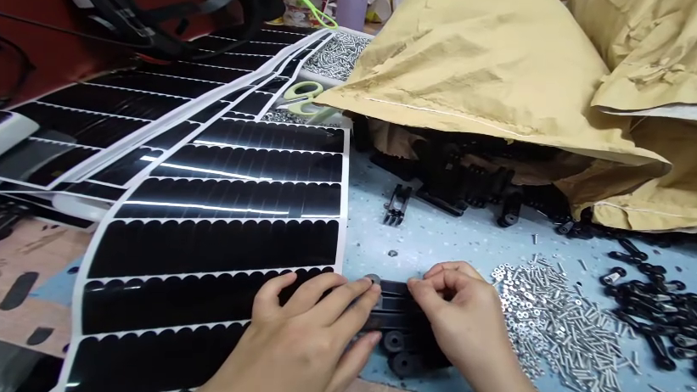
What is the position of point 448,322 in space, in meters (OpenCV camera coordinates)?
(0.079, 0.128, 0.215)

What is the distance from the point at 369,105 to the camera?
0.883 feet

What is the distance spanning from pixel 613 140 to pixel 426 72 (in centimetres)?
23.6

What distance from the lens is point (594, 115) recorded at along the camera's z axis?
25.9 cm

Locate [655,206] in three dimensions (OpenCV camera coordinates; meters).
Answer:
(0.469, 0.027, 0.332)

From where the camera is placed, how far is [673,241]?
0.352m

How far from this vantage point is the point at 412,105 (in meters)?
0.268

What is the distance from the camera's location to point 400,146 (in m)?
0.393

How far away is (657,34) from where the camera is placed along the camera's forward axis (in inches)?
8.87

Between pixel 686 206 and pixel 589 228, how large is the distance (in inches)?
6.30

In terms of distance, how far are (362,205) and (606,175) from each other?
32.4 centimetres

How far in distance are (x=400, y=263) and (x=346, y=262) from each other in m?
0.060

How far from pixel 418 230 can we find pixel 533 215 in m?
0.188

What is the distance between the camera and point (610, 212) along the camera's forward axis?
1.063 feet

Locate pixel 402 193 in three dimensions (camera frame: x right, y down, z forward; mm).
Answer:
(75, -5, 360)

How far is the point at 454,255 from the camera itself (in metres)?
0.327

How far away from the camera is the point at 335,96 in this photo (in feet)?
0.908

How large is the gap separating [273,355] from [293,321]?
0.081 feet
